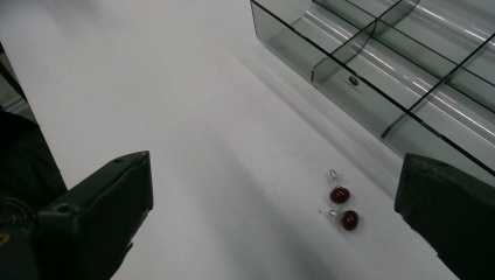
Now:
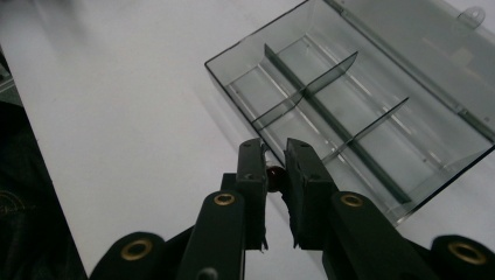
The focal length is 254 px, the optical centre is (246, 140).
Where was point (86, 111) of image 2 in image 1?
[100, 87]
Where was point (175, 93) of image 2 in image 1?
[207, 56]
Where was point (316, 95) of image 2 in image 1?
[386, 34]
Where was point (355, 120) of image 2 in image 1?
[442, 58]
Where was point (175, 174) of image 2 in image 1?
[220, 145]
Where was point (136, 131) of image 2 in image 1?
[163, 101]
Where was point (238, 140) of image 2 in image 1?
[296, 97]
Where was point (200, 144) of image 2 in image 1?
[247, 106]
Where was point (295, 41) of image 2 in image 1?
out of view
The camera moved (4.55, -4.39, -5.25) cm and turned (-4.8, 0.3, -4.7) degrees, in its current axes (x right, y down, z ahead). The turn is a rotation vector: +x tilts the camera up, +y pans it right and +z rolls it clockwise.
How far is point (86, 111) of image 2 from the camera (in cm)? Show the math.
Same point in image 1: (100, 87)
Lens distortion: small
Without the rotation = (100, 87) rotated by (4.8, -0.3, 4.7) degrees = (101, 52)
Shift in y = 52 - 111 = -59 px
Pixels from centre = 52 - 140 = -88 px
Depth = (focal length · move down - pixels from centre · move ahead) / shift = (254 · (-4.39) - (-88) · (-5.25)) / (-59) = (-1115.06 - 462) / (-59) = -1577.06 / (-59) = 26.7 cm
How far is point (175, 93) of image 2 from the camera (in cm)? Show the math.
Same point in image 1: (207, 56)
Lens distortion: small
Without the rotation = (207, 56) rotated by (4.8, -0.3, 4.7) degrees = (212, 28)
Shift in y = 28 - 93 = -65 px
Pixels from centre = 28 - 140 = -112 px
Depth = (focal length · move down - pixels from centre · move ahead) / shift = (254 · (-4.39) - (-112) · (-5.25)) / (-65) = (-1115.06 - 588) / (-65) = -1703.06 / (-65) = 26.2 cm
